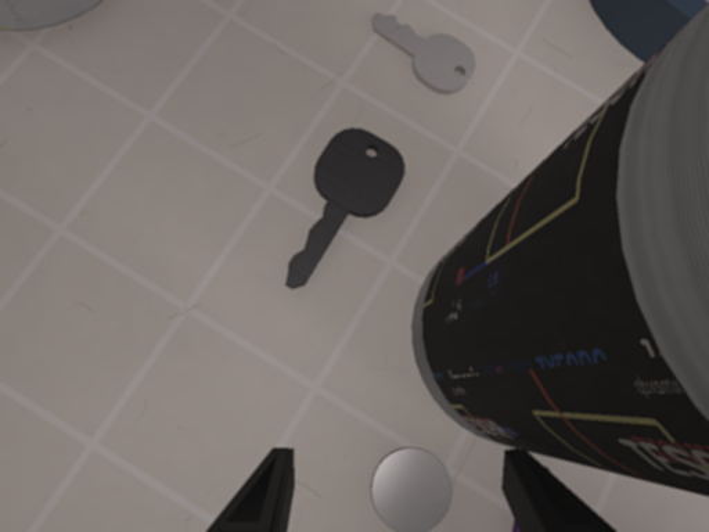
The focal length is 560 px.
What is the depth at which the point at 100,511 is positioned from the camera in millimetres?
148

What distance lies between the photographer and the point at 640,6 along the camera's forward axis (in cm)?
18.2

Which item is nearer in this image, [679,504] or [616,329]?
[616,329]

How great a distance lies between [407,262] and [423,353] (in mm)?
31

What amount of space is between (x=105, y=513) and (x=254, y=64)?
0.458 ft

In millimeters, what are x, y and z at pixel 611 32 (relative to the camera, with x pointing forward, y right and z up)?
(197, 91, 83)

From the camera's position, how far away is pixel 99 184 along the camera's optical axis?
0.168 m

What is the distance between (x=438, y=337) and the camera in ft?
0.444

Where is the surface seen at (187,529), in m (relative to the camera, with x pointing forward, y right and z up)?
(0.149, -0.045, -0.071)

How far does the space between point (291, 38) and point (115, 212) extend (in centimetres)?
8.0

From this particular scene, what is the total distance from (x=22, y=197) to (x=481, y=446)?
0.502 feet

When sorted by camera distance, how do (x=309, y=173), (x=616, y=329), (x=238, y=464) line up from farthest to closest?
(x=309, y=173)
(x=238, y=464)
(x=616, y=329)

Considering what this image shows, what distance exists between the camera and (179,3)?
7.24 inches

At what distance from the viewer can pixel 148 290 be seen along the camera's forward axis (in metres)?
0.162

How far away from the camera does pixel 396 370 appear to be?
0.164 meters

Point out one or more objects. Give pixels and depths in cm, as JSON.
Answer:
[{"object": "coin", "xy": [410, 489], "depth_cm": 15.5}, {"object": "key", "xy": [346, 191], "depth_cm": 17.1}]

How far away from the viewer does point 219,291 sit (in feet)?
0.538

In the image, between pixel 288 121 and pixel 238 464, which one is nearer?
pixel 238 464
